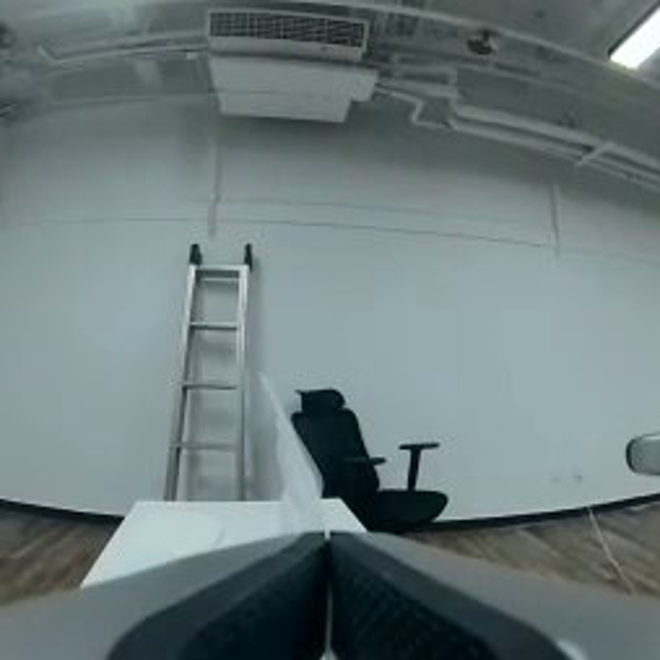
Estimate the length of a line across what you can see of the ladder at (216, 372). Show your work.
True size ≈ 40.0 cm
Edge pixels: (180, 372), (245, 373)
Size in pixels = sqrt((245 - 180)^2 + (373 - 372)^2) = 65 px
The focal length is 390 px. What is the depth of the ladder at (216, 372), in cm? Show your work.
Distance from the camera = focal length * true size / size in pixels = 390 * 40.0 / 65 = 240.0 cm
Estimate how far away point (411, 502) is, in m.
1.86
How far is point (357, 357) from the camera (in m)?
2.39
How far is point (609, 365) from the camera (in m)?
2.54
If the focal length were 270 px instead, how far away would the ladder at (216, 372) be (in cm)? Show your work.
Distance from the camera = focal length * true size / size in pixels = 270 * 40.0 / 65 = 166.2 cm
